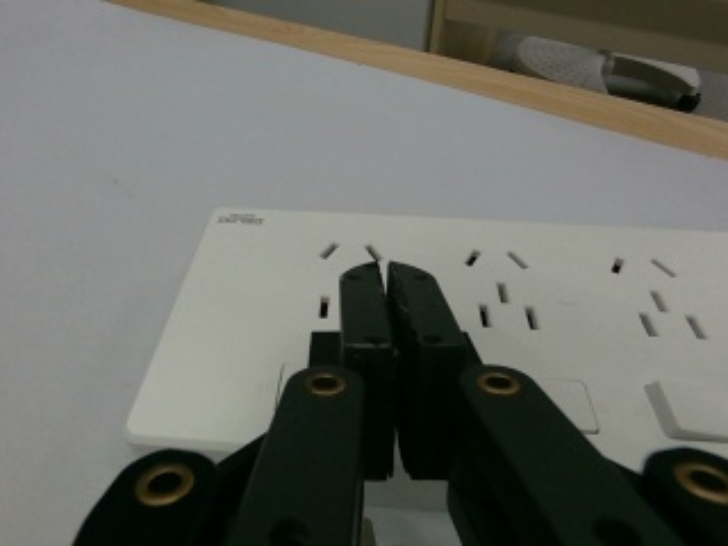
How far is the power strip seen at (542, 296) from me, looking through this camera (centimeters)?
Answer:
Roughly 14.2 centimeters.
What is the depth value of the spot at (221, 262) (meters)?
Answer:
Roughly 0.147 meters from the viewpoint.
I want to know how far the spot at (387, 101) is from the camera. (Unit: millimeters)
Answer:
It's 282 millimeters away.
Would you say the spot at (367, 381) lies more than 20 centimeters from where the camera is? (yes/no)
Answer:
no
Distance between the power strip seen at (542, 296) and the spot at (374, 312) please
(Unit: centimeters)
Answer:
Estimated: 7.2 centimeters.
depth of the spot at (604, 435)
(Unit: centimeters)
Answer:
I'd say 10.9 centimeters.
